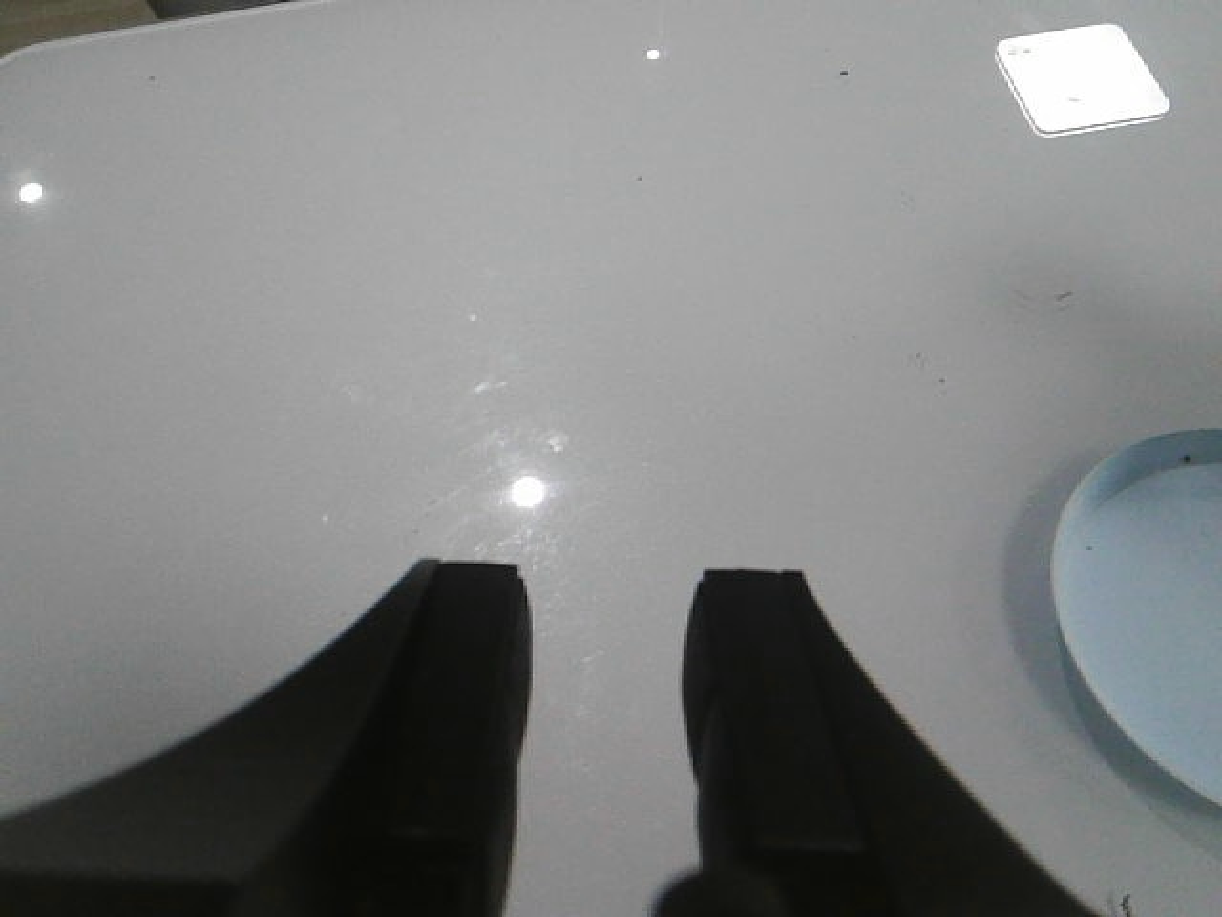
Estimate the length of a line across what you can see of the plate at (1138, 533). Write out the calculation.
Real size ≈ 14.3 cm
Edge pixels: (1137, 444), (1137, 744)
Size in pixels = 744 - 444 = 300 px
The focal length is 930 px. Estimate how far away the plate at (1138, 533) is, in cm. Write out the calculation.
Distance = focal length * real size / size in pixels = 930 * 14.3 / 300 = 44.3 cm
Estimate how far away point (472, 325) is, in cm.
54.7
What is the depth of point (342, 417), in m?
0.520
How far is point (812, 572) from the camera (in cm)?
45.1
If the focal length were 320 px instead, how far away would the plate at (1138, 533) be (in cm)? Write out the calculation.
Distance = focal length * real size / size in pixels = 320 * 14.3 / 300 = 15.3 cm
